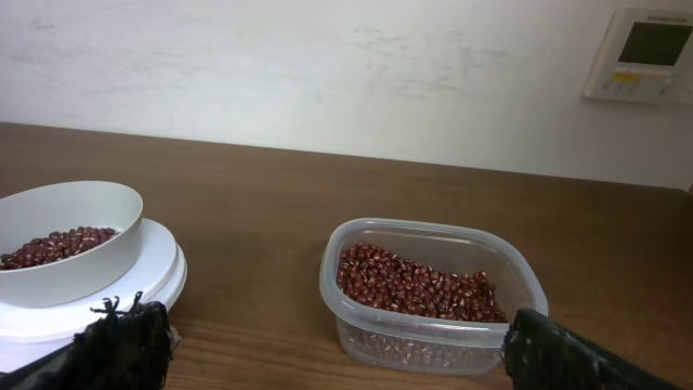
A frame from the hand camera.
Q: What's the distance between the gripper's fingertips and the bowl seen at (56, 207)? Tell me briefly.
A: It measures 33.1 cm.
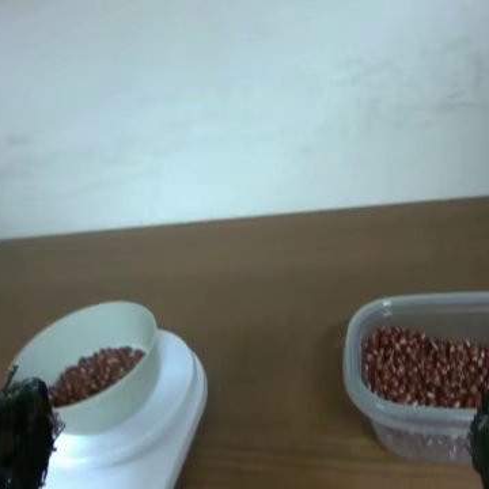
Q: What's the distance between the gripper's fingertips and the bowl seen at (112, 325)? Tell me briefly.
A: It measures 34.7 cm.
